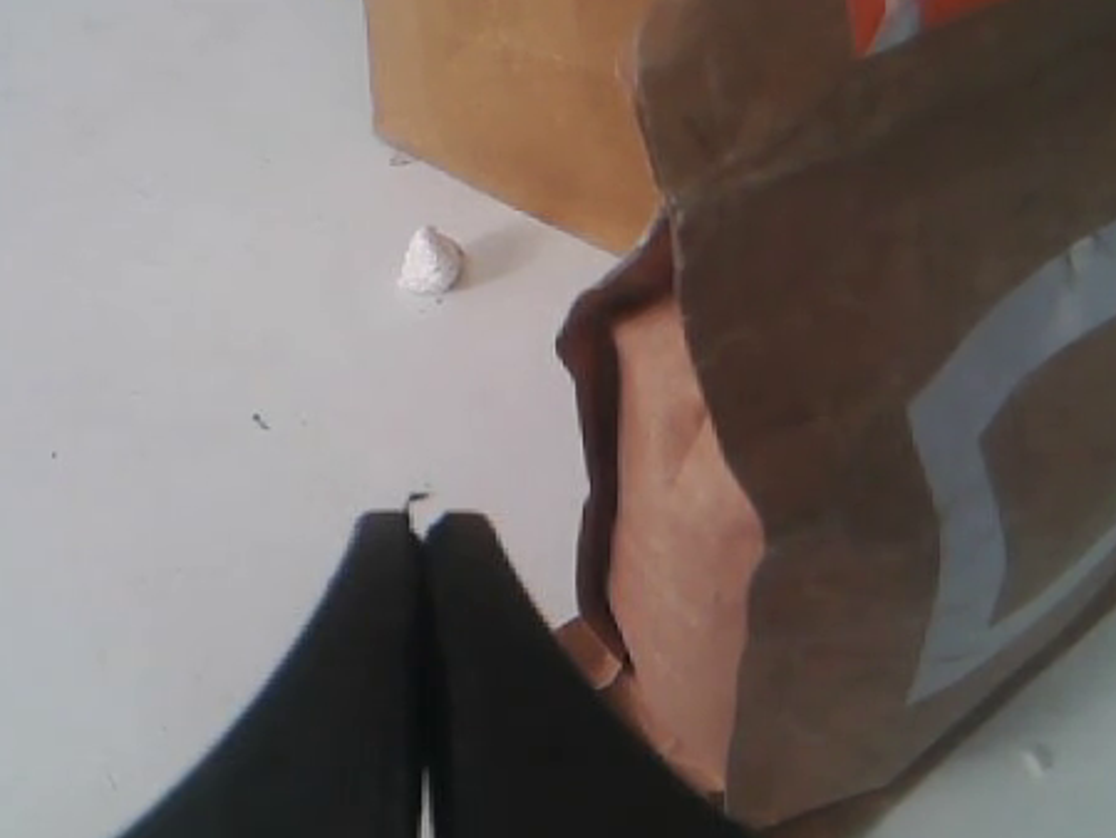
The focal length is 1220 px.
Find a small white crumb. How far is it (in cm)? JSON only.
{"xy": [435, 261], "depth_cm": 35.0}
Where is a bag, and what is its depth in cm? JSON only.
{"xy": [891, 368], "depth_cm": 16.1}
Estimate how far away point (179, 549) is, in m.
0.300
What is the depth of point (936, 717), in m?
0.210
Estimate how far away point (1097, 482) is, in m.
0.190
